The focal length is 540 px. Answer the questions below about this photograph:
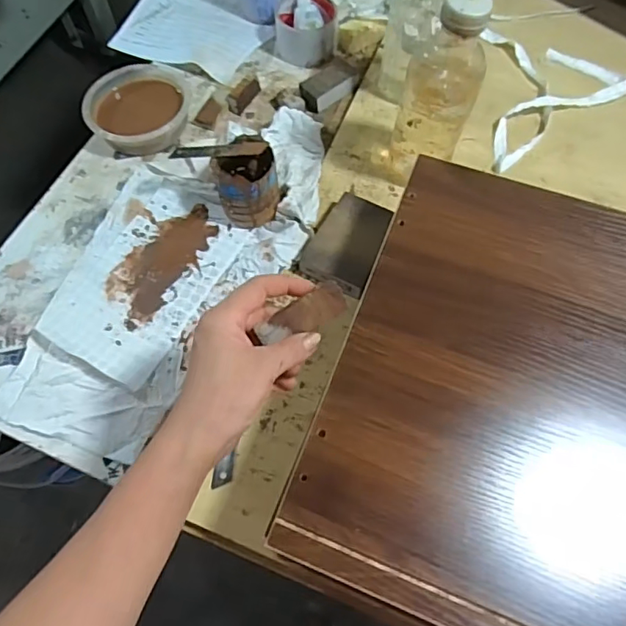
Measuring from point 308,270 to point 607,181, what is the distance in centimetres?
36.6

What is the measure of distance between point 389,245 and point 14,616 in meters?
0.352

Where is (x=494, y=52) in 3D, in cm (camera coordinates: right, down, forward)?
(23.6, -33.9, 69.0)

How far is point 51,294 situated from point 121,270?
0.246 feet

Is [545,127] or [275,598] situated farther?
[275,598]

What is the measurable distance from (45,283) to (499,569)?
506 mm

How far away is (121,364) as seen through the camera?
1.742 feet

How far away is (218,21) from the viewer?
0.765m

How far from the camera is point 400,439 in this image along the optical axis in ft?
1.262

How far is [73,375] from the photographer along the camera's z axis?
1.737 ft

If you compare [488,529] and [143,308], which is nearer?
[488,529]

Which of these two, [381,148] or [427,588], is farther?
[381,148]

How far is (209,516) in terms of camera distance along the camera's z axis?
1.506ft

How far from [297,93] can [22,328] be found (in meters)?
0.427

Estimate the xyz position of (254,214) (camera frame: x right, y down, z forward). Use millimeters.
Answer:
(-63, -107, 578)

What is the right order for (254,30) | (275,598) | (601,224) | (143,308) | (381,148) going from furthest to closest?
1. (275,598)
2. (254,30)
3. (381,148)
4. (143,308)
5. (601,224)

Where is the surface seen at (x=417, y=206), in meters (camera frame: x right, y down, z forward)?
(0.091, -0.093, 0.469)

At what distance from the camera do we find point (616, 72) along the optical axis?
0.675 metres

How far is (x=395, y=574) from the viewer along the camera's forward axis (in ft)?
1.138

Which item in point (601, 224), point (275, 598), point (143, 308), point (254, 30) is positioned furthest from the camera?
point (275, 598)

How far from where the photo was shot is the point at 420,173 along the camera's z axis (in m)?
0.491

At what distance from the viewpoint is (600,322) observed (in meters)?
0.427

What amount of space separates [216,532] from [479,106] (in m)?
0.556
